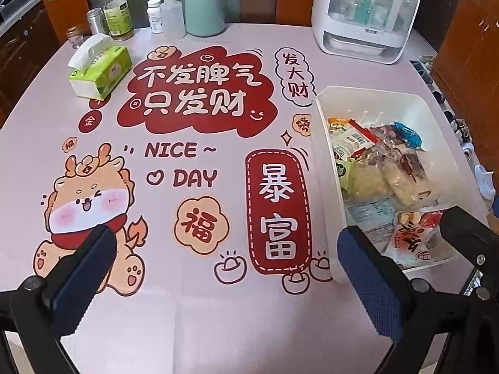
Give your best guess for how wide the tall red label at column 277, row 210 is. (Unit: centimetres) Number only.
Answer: 9.7
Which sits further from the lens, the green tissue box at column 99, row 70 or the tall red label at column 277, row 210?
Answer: green tissue box
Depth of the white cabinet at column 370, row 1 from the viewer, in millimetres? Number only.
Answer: 497
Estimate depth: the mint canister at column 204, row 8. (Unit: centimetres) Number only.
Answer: 60.8
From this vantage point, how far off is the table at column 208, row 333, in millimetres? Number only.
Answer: 284
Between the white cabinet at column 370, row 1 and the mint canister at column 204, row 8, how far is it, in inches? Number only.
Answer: 16.8
